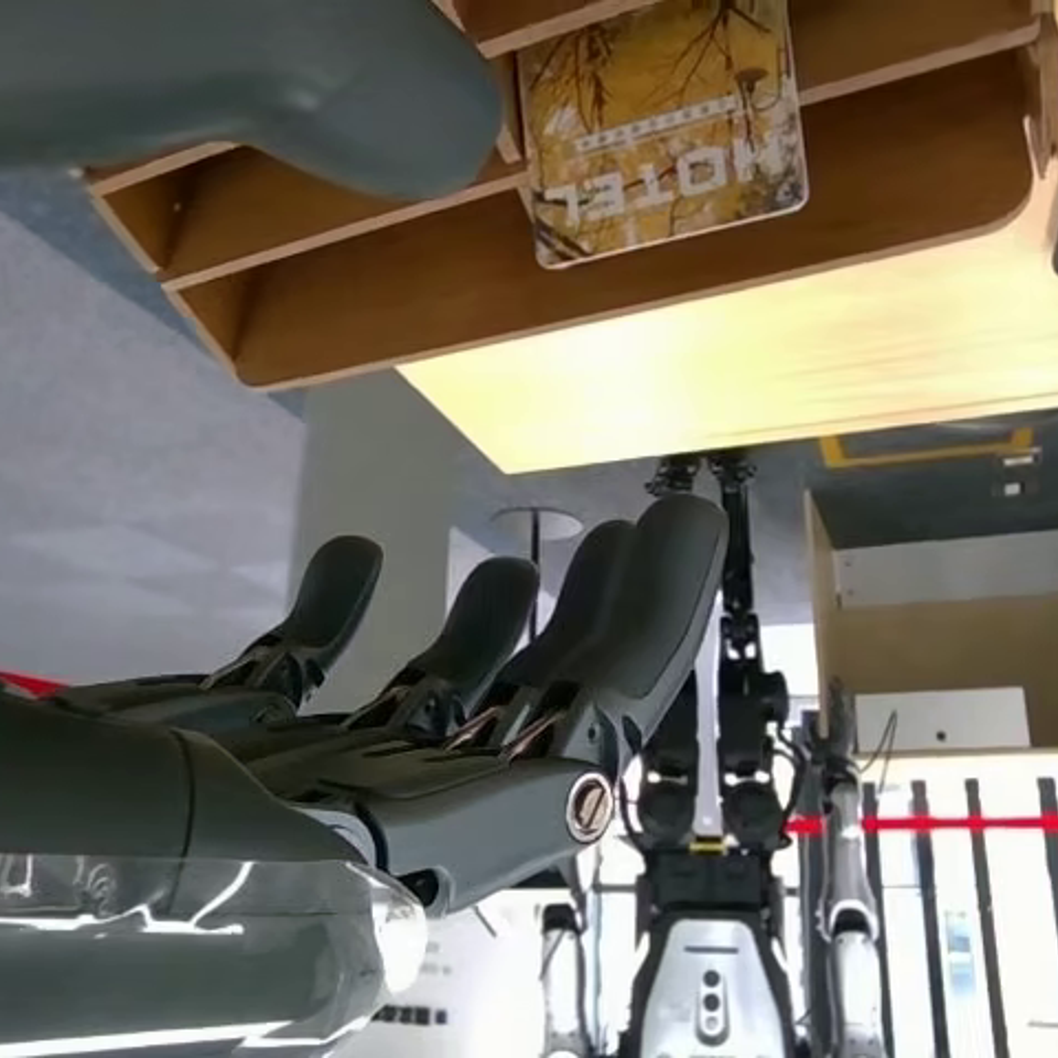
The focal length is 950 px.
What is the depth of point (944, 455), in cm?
215.8
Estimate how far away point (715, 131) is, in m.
0.169
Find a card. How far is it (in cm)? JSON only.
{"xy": [664, 122], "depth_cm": 17.2}
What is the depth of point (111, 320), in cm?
163.1
